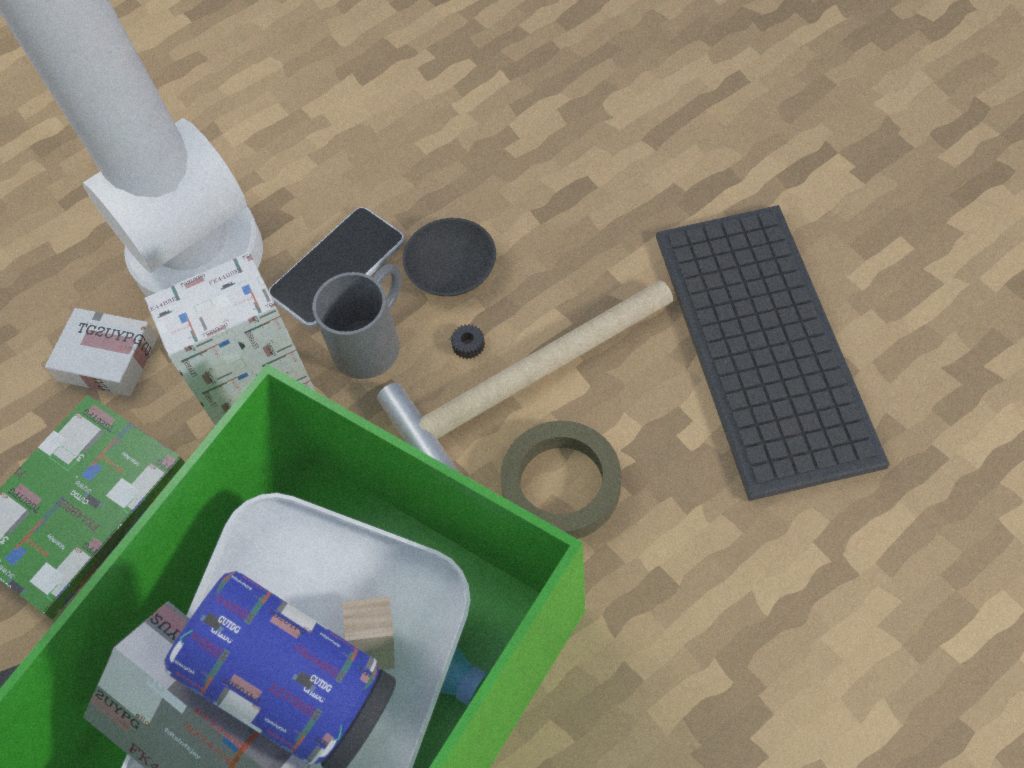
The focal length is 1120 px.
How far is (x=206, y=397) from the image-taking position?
1.00m

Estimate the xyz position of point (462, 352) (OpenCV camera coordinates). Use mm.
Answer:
(-48, -31, 1092)

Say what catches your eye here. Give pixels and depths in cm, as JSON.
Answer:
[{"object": "book", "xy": [77, 502], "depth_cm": 103.5}, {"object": "mug", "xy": [353, 312], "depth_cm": 111.2}]

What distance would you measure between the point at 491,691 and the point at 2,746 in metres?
0.37

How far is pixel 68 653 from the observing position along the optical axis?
0.84 meters

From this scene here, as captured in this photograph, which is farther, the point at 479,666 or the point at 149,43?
the point at 149,43

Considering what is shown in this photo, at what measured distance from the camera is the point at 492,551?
37.81 inches

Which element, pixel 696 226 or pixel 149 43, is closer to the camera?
pixel 696 226

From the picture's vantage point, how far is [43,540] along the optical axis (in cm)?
101.9

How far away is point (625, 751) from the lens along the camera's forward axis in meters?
0.92

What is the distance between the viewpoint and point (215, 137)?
1.26 m

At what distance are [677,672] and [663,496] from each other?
0.16 meters

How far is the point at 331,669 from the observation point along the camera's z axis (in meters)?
0.76

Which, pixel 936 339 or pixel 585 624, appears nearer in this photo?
pixel 585 624

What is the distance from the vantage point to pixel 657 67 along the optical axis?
1268 mm

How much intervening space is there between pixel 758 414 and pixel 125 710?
59.1 cm

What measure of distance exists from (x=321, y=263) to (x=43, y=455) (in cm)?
32.7

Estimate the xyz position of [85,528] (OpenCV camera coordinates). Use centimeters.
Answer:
(-38.8, 13.2, 102.2)
